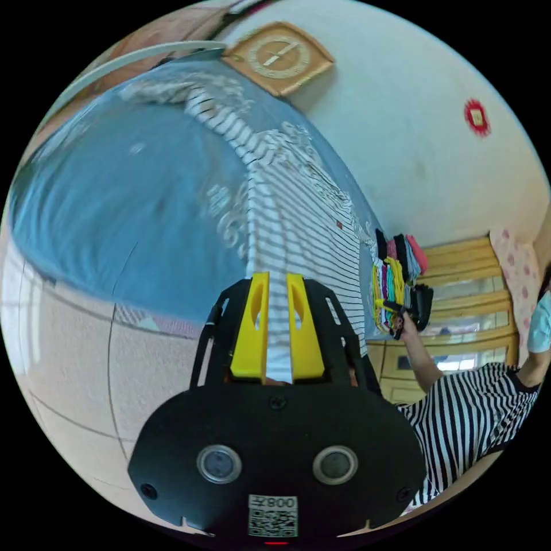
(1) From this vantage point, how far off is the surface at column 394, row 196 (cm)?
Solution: Depth: 130.2 cm.
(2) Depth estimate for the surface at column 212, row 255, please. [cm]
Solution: 30.5 cm or so.
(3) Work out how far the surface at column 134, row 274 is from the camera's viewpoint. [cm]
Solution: Maybe 19.9 cm.
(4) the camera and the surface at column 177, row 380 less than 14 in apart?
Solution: no
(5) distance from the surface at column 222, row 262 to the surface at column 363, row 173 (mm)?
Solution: It's about 1560 mm.
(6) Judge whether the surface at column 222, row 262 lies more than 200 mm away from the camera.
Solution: yes
